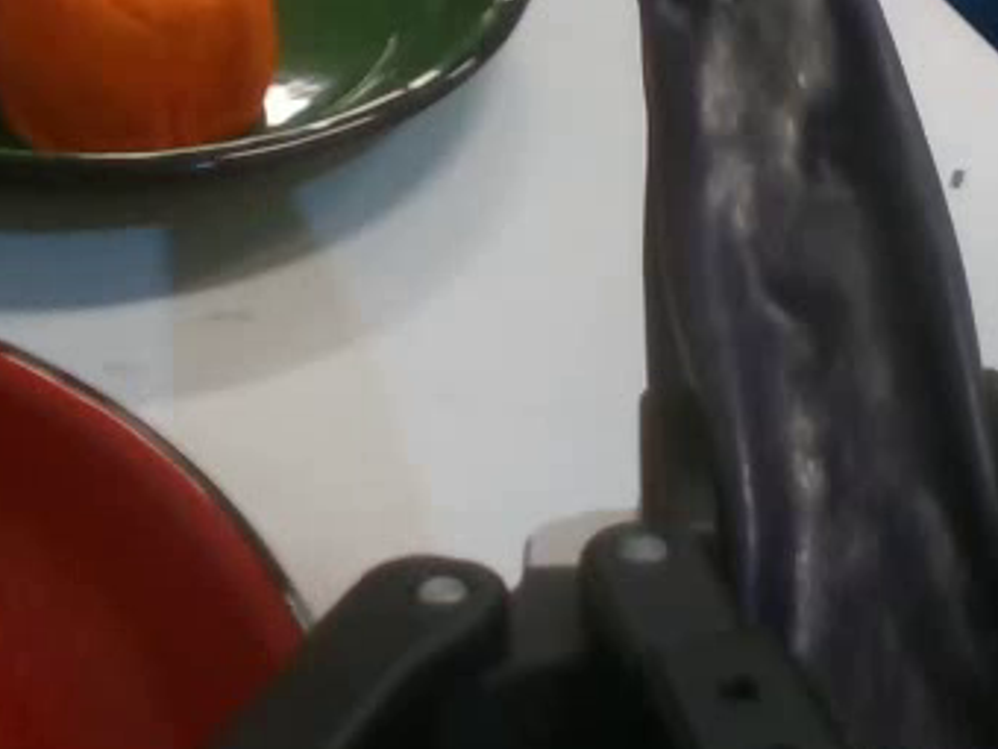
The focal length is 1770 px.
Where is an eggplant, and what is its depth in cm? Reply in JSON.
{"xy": [811, 301], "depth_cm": 17.5}
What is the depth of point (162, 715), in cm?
28.1
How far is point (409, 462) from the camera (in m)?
0.349
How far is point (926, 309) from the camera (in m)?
0.173
